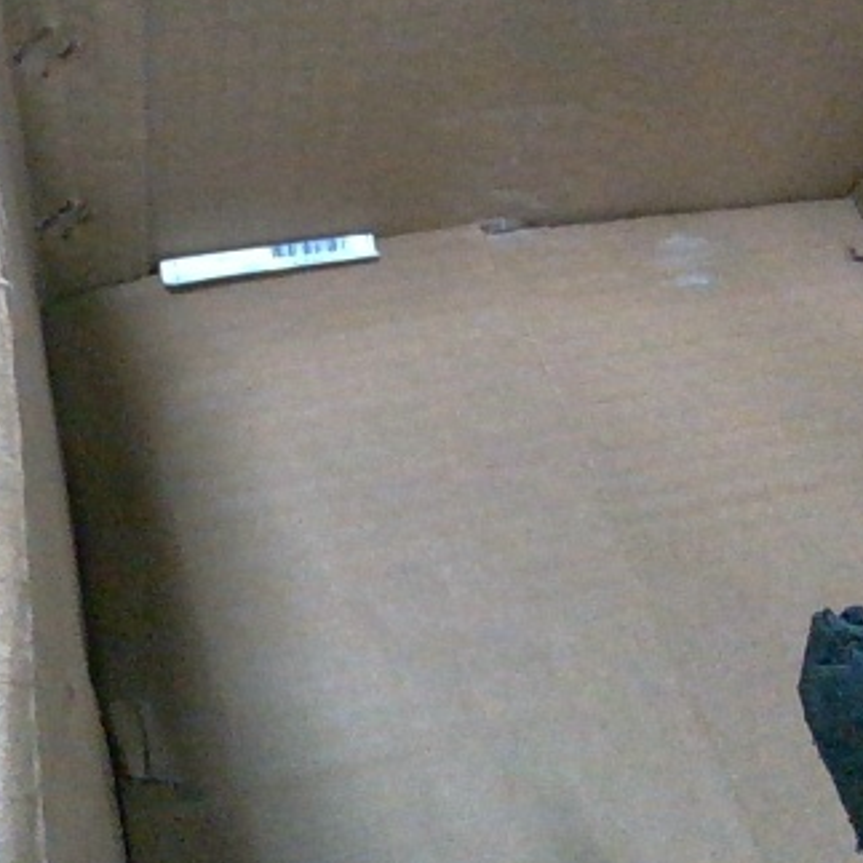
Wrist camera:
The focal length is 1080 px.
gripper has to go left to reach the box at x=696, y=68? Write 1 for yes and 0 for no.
0
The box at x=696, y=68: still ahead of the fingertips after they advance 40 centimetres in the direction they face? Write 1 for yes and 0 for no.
0
